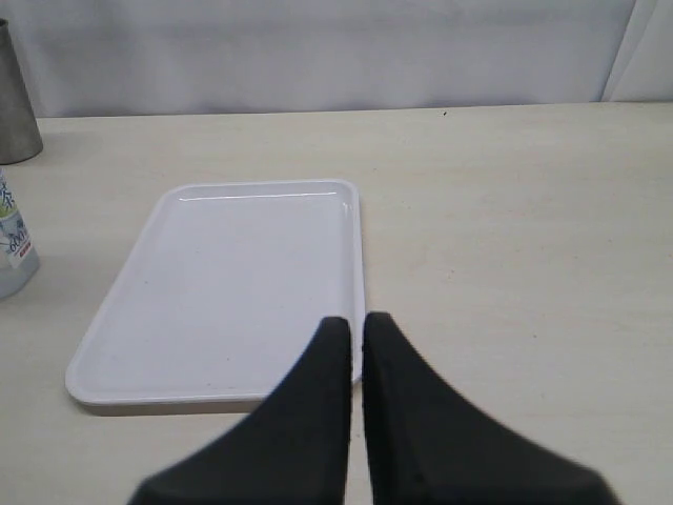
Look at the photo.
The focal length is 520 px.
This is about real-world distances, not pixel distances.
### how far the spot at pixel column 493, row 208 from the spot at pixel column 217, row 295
27.8 centimeters

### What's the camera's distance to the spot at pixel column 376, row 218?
50.2 centimeters

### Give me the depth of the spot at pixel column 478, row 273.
42.9 centimeters

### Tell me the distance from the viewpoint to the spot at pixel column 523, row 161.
59.1 centimeters

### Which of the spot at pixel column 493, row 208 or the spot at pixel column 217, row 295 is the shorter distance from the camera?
The spot at pixel column 217, row 295

